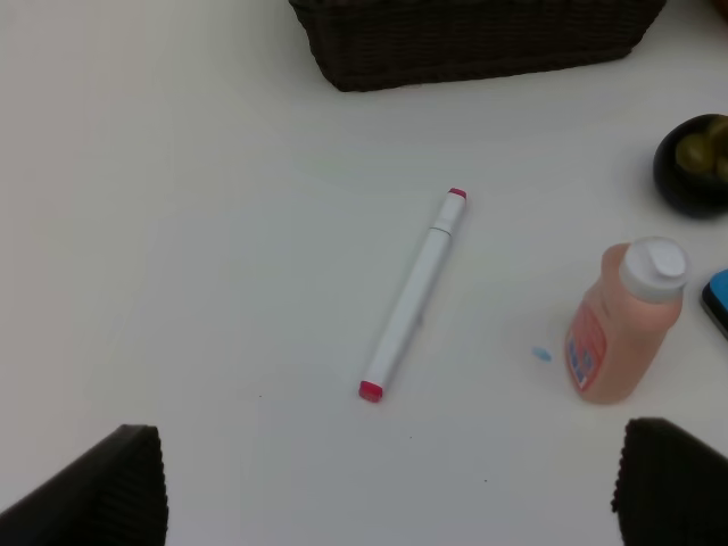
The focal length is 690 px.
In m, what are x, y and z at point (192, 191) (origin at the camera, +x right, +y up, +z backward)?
(-0.110, 0.050, -0.450)

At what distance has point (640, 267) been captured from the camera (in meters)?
0.30

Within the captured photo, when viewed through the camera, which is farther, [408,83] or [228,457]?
[408,83]

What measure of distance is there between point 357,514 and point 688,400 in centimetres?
18.4

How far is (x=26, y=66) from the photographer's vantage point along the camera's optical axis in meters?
0.52

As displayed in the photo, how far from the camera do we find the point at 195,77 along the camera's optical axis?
0.51 meters

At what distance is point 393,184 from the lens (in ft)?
1.48

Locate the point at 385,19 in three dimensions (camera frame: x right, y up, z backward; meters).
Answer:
(0.014, 0.156, -0.435)

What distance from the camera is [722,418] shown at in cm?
36.3

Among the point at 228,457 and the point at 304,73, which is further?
the point at 304,73

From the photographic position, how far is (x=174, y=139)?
476 millimetres

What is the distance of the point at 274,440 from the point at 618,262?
188 millimetres

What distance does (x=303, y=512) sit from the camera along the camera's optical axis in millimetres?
335

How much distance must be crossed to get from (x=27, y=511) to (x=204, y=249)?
34.8 cm

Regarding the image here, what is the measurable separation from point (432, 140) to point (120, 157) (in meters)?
0.21

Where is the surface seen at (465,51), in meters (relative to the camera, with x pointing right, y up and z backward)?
(0.070, 0.148, -0.474)

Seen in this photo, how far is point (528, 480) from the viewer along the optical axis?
0.34 m

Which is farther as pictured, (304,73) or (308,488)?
(304,73)

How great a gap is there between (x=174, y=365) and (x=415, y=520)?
152mm

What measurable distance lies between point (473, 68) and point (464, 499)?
29.9cm

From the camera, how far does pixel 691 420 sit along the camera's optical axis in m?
0.36
